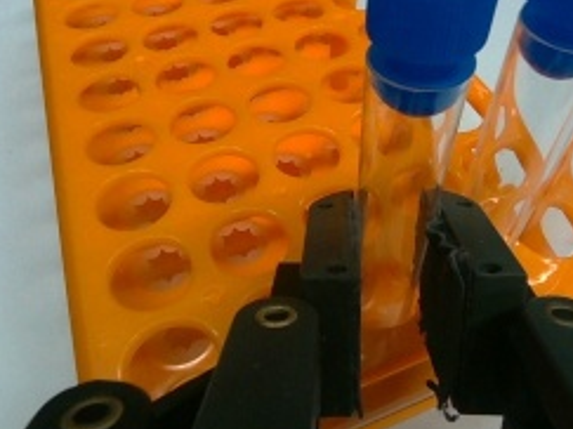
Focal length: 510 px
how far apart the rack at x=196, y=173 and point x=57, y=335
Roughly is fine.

73 mm

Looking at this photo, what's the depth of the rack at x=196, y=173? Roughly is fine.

136 mm

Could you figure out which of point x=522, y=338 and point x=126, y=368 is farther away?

Point x=126, y=368

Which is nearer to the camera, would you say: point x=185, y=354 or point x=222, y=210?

Point x=185, y=354

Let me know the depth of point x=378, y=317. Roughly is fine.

88 mm

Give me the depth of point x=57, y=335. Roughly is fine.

165 mm

